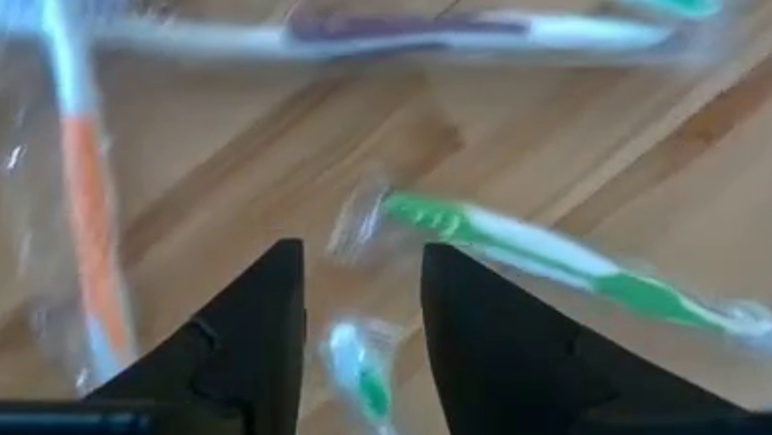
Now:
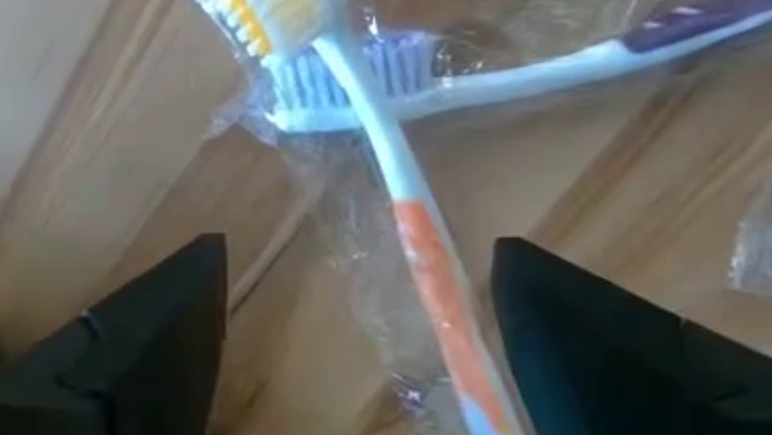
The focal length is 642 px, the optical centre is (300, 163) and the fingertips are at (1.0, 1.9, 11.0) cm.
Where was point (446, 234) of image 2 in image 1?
[107, 160]
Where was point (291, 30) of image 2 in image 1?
out of view
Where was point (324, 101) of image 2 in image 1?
[16, 2]
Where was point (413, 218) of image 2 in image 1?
[78, 138]
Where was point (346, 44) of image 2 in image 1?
out of view
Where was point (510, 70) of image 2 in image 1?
[194, 24]
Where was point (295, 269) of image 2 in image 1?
out of view
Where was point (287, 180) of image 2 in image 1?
out of view
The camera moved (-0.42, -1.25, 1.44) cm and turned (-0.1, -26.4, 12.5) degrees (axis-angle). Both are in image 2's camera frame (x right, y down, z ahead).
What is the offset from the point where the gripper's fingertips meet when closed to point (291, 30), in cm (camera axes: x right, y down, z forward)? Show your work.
Same point in image 1: out of view, so can't triangulate
Depth: about 9.5 cm
Right of the camera = (x - centre x) * depth / focal length = (291 - 300) * 9.5 / 642 = -0.1 cm
Down from the camera = (y - centre y) * depth / focal length = (30 - 163) * 9.5 / 642 = -2.0 cm
Offset = (right, down, depth) - fingertips = (-0.1, -2.0, 9.5) - (1.0, 1.9, 11.0) = (-1.1, -3.9, -1.5) cm
Would closing now pinch that exact spot? no
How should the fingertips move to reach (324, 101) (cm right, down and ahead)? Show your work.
Same point in image 1: (16, 2)
Lens distortion: small
Corrected for the turn = (16, 2) rotated by (0.1, 26.4, -12.5) degrees = (301, 45)
Parallax in y = 45 - 101 = -56 px
Pixels from centre = 45 - 163 = -118 px
Depth = (focal length * move down - pixels from centre * move ahead) / parallax = (642 * (-1.25) - (-118) * 1.44) / (-56) = (-802.5 - (-169.92)) / (-56) = -632.58 / (-56) = 11.3 cm
Right of the camera = (x - centre x) * depth / focal length = (324 - 300) * 11.3 / 642 = 0.4 cm
Down from the camera = (y - centre y) * depth / focal length = (101 - 163) * 11.3 / 642 = -1.1 cm
Offset = (right, down, depth) - fingertips = (0.4, -1.1, 11.3) - (1.0, 1.9, 11.0) = (-0.6, -3.0, 0.3) cm
Would closing now pinch that exact spot? no
